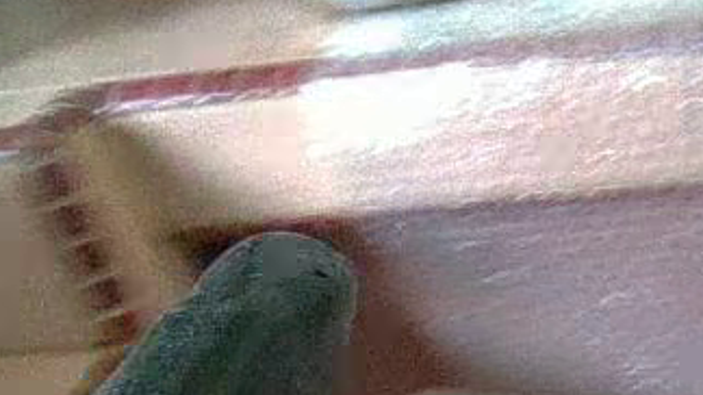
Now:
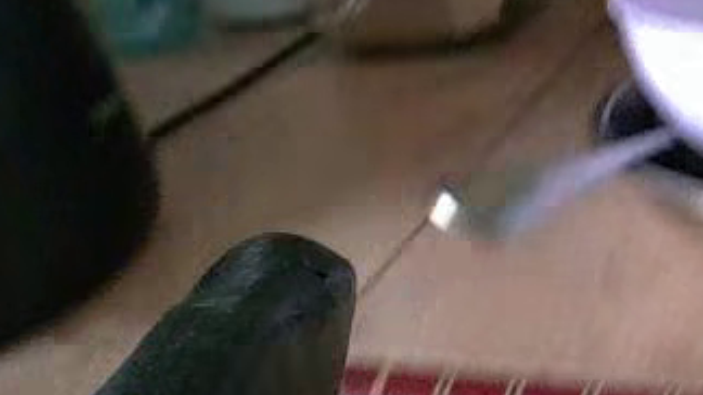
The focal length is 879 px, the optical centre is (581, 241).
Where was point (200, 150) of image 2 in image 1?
out of view
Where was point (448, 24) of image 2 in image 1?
out of view
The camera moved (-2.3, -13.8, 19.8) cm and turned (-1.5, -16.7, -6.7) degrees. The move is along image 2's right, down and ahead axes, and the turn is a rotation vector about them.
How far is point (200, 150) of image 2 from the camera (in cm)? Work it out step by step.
Match in image 1: out of view, so can't triangulate
Estimated depth ~ 41.1 cm
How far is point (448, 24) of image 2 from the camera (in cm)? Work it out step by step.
Match in image 1: out of view, so can't triangulate
Estimated depth ~ 44.6 cm
